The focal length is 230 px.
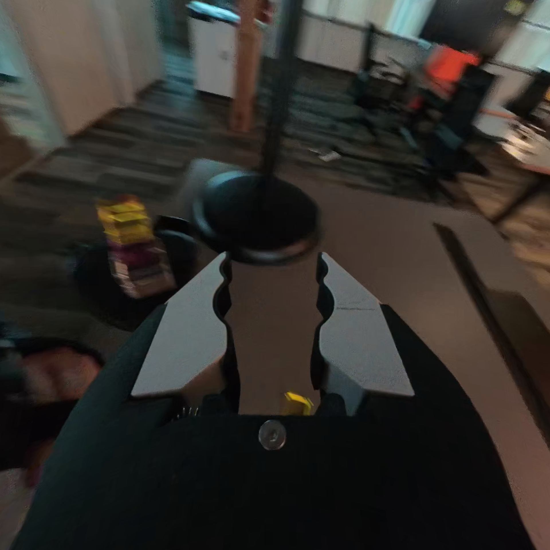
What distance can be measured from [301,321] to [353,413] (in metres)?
0.261

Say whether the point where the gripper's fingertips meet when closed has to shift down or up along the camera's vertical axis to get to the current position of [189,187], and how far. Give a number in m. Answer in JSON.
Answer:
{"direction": "up", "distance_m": 0.167}

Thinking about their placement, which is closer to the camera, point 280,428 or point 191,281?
point 280,428

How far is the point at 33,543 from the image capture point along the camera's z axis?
0.040 m

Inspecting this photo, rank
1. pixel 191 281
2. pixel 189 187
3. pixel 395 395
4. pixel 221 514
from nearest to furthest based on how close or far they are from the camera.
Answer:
pixel 221 514, pixel 395 395, pixel 191 281, pixel 189 187

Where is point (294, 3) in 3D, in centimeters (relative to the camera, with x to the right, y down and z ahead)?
(2.0, -27.2, 23.1)

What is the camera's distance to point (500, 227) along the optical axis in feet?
7.494

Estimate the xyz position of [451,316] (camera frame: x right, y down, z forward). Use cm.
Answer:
(28.9, 6.9, 37.8)

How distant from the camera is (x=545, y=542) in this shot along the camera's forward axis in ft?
0.731

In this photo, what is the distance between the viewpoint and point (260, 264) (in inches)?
14.81

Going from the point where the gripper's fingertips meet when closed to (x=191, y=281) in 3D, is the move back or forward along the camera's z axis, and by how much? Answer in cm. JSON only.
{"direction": "back", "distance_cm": 4.6}

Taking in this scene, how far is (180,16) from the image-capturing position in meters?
4.146

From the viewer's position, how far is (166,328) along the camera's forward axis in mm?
82

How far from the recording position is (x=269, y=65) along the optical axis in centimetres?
487.2

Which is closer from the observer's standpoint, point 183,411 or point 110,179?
point 183,411

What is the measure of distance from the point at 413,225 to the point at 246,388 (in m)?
0.497

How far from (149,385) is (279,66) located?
34.6cm

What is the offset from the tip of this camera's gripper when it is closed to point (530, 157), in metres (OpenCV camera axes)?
(1.823, -0.829, 1.495)

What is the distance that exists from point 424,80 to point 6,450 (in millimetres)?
4120

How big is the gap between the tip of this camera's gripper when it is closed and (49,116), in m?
2.553

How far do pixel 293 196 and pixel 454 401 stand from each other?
1.453 ft

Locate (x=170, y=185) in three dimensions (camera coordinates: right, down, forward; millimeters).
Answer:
(-827, -708, 1818)

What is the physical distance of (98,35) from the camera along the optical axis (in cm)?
208.4

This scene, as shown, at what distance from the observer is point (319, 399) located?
0.874 ft

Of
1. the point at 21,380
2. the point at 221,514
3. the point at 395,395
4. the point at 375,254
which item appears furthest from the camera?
the point at 375,254

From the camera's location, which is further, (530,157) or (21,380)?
(530,157)
